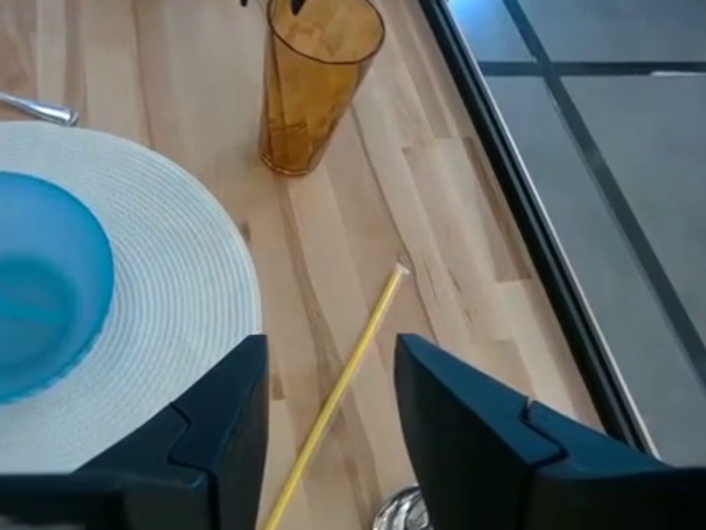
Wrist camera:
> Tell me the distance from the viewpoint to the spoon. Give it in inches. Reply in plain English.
Roughly 15.7 in from the viewpoint.
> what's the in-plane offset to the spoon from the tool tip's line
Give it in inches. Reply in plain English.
2.8 in right and 10.3 in down should do it.
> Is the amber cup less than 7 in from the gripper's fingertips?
No
